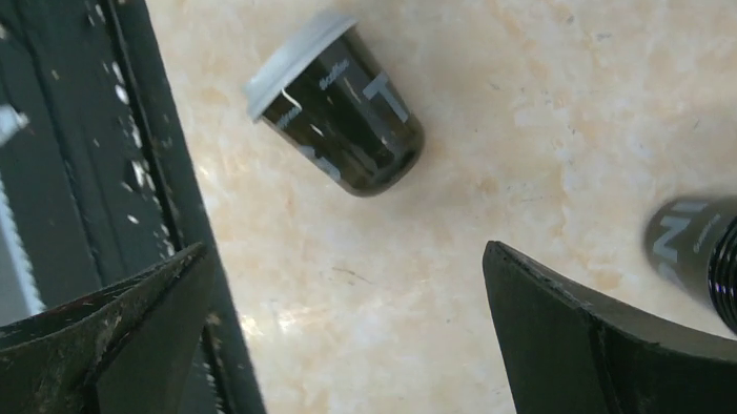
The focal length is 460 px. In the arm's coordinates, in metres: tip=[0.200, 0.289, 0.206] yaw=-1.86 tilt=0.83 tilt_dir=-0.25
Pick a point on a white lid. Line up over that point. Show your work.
White lid: pixel (318, 34)
Spot straight below the gripper: (363, 211)
Offset right in the image ≈ -0.022 m
Offset up in the image ≈ 0.103 m
Image right, in the arm's axes = (cos(yaw), sin(yaw)) = (cos(-1.86), sin(-1.86)) = (-0.285, -0.958)
Image up, in the arm's axes = (-sin(yaw), cos(yaw)) = (0.958, -0.285)
Move = offset right · image right + offset up · image up = -0.022 · (-0.285, -0.958) + 0.103 · (0.958, -0.285) = (0.105, -0.008) m
Target = tip + move = (0.200, 0.289) + (0.105, -0.008) = (0.305, 0.281) m
Distance to move = √(0.105² + (-0.008)²) = 0.105 m
Lined up before the move (within 0.02 m)? 0.105 ≥ 0.02, so no
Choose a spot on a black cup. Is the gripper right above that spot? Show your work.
Black cup: pixel (321, 94)
Spot straight below the gripper: (363, 211)
Offset right in the image ≈ -0.021 m
Offset up in the image ≈ 0.072 m
Image right, in the arm's axes = (cos(yaw), sin(yaw)) = (cos(-1.86), sin(-1.86)) = (-0.285, -0.958)
Image up, in the arm's axes = (-sin(yaw), cos(yaw)) = (0.958, -0.285)
Move = offset right · image right + offset up · image up = -0.021 · (-0.285, -0.958) + 0.072 · (0.958, -0.285) = (0.075, 0.000) m
Target = tip + move = (0.200, 0.289) + (0.075, 0.000) = (0.275, 0.289) m
Distance to move = √(0.075² + 0.000²) = 0.075 m
Lined up (within 0.02 m)? 0.075 ≥ 0.02, so no
